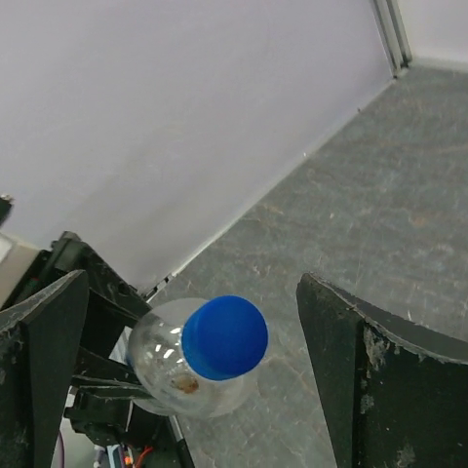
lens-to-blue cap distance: 13.8 cm
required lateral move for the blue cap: right
